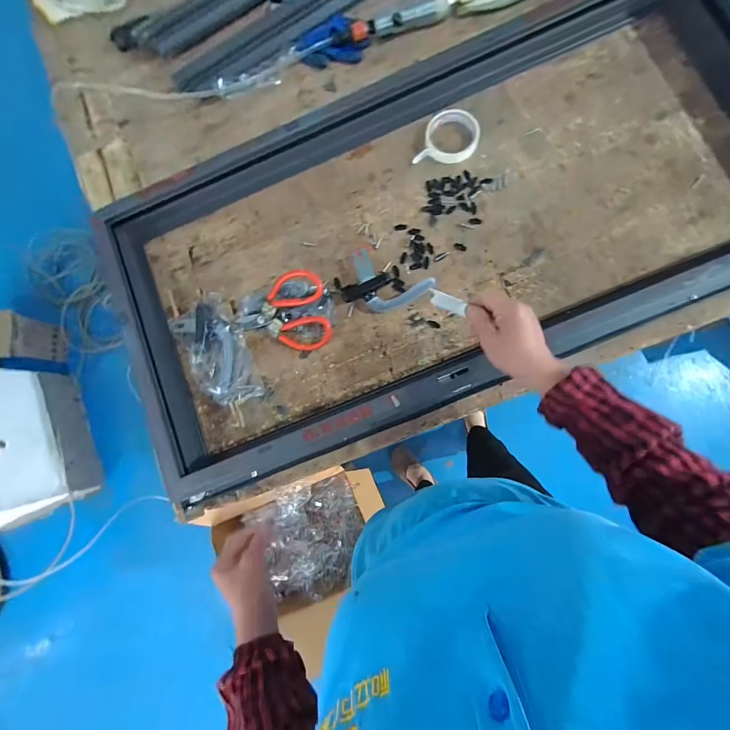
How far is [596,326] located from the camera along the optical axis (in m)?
0.512

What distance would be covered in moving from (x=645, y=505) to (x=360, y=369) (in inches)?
15.88

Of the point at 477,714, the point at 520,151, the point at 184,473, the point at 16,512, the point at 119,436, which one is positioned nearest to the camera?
the point at 477,714

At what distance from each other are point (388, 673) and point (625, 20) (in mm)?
993

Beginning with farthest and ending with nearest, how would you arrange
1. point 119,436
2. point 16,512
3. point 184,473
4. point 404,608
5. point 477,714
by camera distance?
1. point 119,436
2. point 16,512
3. point 184,473
4. point 404,608
5. point 477,714

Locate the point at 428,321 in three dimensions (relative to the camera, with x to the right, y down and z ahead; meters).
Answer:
(0.108, -0.075, 0.584)

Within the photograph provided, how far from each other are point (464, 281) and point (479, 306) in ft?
0.565

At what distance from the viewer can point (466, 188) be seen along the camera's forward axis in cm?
60.7

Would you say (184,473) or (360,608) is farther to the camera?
(184,473)

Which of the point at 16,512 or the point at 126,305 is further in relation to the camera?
the point at 16,512

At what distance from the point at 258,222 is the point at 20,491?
1.205 m

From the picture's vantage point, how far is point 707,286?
51.4cm

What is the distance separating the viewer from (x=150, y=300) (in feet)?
2.097

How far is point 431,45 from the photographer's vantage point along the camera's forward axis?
0.624 meters

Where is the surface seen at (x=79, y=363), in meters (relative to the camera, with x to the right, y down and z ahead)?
(-1.290, -0.010, 1.523)

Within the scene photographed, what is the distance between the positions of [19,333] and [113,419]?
1.649ft

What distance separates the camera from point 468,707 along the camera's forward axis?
0.602 ft

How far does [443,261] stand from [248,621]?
0.591 metres

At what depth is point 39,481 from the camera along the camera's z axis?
1.139 m

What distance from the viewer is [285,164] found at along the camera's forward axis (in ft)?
2.190

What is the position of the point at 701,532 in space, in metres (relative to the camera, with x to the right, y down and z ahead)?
(0.289, 0.143, 0.294)

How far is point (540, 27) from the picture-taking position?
0.570 metres
